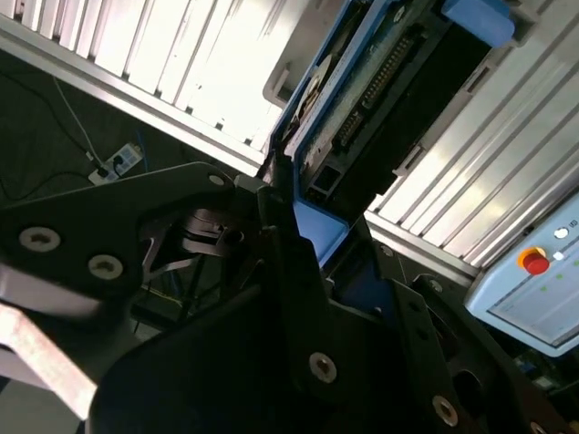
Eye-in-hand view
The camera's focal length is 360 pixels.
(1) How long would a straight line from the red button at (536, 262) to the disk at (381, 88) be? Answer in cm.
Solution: around 49.1cm
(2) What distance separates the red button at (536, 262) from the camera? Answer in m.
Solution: around 0.478m
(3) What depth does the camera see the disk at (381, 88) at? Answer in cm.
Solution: around 10.4cm
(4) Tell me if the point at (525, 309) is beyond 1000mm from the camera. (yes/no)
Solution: no
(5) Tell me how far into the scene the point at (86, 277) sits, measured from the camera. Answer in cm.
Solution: around 6.1cm
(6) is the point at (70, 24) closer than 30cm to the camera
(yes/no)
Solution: no
